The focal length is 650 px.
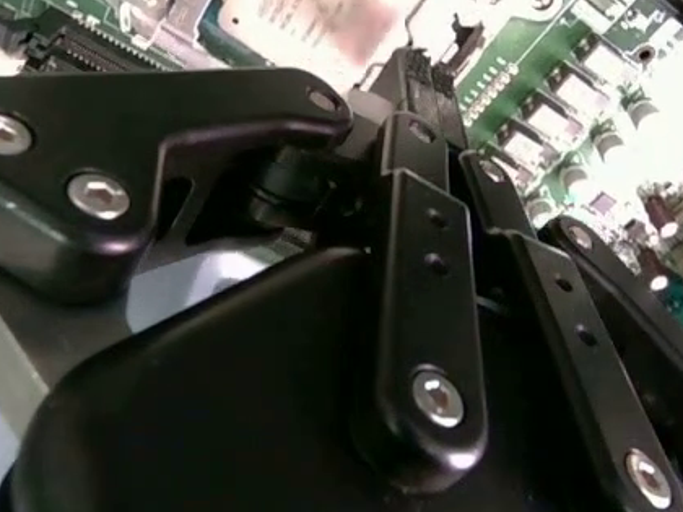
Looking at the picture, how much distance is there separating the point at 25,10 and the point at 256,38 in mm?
64

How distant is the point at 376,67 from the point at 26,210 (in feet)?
0.373

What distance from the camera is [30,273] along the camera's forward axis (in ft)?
0.240

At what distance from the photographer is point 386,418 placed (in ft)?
0.216

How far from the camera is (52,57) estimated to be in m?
0.170

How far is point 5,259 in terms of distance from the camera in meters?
0.073

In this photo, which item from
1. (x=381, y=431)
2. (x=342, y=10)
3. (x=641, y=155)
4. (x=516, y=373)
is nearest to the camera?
(x=381, y=431)

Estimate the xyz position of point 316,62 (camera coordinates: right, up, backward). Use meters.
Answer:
(-0.006, 0.050, -0.164)

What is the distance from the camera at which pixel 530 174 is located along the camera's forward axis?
0.192m

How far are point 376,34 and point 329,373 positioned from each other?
0.108 meters

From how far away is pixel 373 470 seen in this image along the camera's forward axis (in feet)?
0.223

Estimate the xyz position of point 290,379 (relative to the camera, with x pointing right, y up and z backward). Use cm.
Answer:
(-0.6, -1.4, -7.3)

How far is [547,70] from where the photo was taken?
0.170 metres

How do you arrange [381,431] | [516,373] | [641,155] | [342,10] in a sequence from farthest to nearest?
[641,155] → [342,10] → [516,373] → [381,431]

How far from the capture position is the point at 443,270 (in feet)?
0.297

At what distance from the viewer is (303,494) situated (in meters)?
0.063

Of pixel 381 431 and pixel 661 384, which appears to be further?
pixel 661 384

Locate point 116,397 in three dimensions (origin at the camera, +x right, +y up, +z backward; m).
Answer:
(-0.021, -0.013, -0.062)

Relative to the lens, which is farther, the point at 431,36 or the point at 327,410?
the point at 431,36

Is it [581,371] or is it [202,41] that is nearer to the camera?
[581,371]

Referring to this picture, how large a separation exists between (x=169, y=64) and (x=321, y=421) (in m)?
0.133

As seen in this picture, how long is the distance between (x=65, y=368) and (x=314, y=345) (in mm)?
27

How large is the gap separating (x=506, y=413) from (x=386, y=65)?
0.317ft
